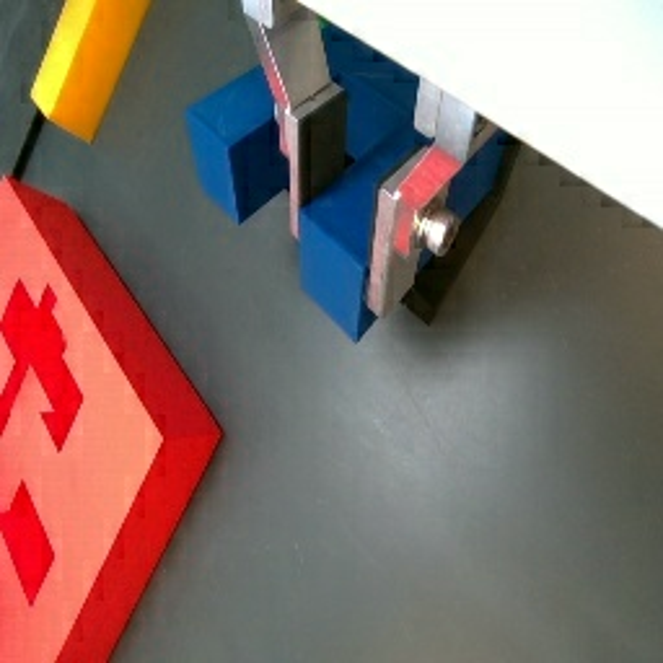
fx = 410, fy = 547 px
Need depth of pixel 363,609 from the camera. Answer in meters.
0.216 meters
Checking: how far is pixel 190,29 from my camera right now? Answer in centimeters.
31.4 centimeters
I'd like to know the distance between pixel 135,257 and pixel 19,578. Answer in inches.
7.1 inches
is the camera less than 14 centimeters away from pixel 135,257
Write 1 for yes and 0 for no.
0
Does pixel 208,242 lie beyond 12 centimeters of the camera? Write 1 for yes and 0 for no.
1
